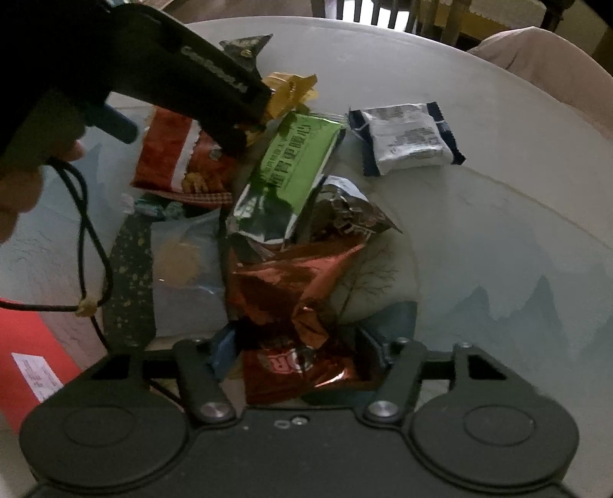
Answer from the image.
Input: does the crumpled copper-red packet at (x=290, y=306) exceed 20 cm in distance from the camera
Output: No.
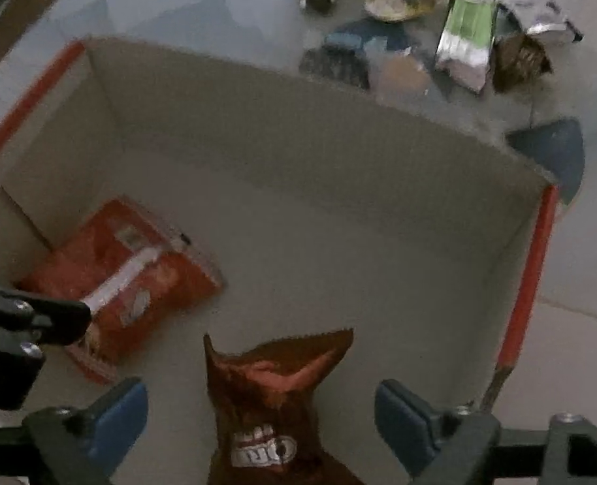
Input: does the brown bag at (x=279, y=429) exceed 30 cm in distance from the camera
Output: No.
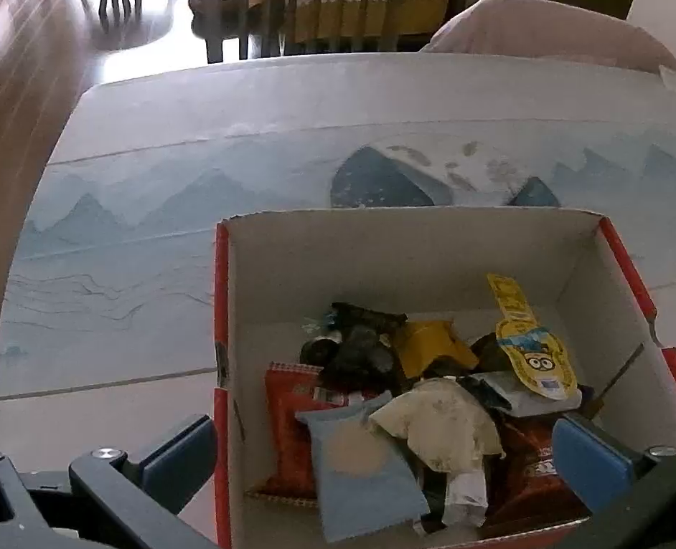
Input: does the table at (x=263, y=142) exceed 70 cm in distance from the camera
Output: No.
